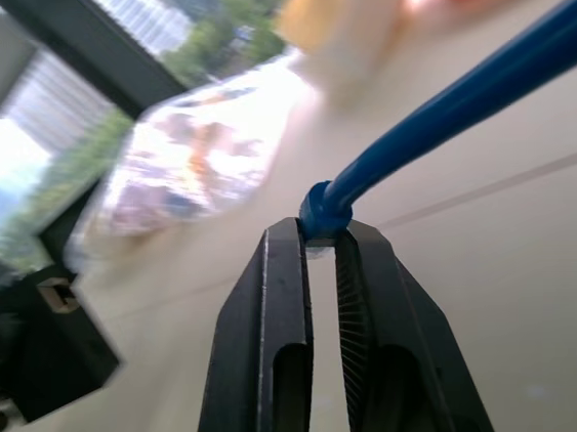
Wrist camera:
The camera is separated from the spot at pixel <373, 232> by 9 cm.
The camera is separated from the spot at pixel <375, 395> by 6 cm.
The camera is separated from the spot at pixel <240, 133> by 42 cm.
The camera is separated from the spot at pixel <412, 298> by 7 cm.
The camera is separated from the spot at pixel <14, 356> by 17 cm.
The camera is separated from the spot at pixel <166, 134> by 50 cm.
